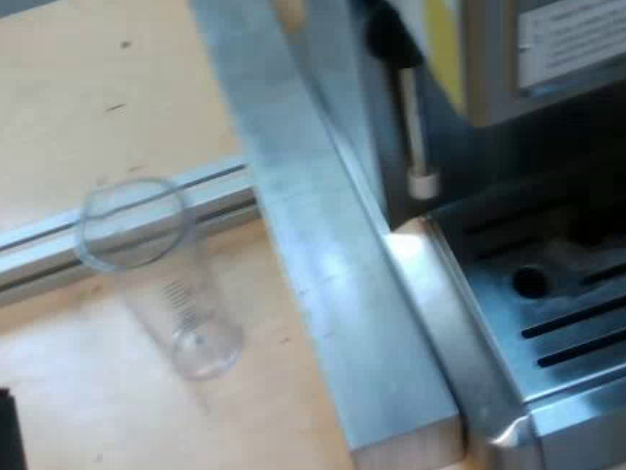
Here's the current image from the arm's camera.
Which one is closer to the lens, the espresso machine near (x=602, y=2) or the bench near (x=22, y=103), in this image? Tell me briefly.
The espresso machine, I think.
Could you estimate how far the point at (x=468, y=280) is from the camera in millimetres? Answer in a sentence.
I'd say 414 mm.
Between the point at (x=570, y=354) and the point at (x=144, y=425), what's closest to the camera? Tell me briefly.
Closer: the point at (x=570, y=354)
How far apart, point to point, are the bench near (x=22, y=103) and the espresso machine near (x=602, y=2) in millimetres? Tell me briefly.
roughly 497 mm
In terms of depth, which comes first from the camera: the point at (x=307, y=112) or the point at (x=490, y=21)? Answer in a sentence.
Pretty sure it's the point at (x=490, y=21).
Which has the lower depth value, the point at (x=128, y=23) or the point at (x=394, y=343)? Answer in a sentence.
The point at (x=394, y=343) sits closer.
